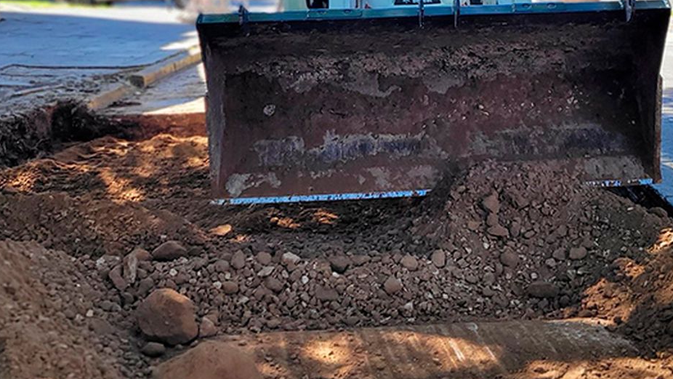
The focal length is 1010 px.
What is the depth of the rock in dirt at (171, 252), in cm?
539.8
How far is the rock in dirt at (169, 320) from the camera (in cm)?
460.9
